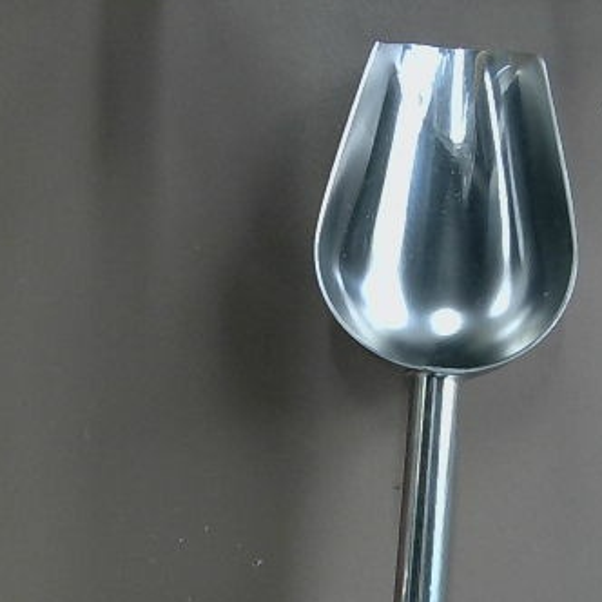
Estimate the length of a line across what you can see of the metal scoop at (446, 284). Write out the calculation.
True size: about 20.4 cm
Opposite edges: (446, 49), (446, 563)
Size in pixels = 563 - 49 = 514 px
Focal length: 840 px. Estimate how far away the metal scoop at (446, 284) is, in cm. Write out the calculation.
Distance from the camera = focal length * true size / size in pixels = 840 * 20.4 / 514 = 33.3 cm
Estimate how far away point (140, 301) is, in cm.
35.3
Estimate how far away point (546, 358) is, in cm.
34.6
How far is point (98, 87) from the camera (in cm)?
36.2
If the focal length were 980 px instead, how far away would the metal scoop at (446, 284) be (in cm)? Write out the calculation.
Distance from the camera = focal length * true size / size in pixels = 980 * 20.4 / 514 = 38.9 cm
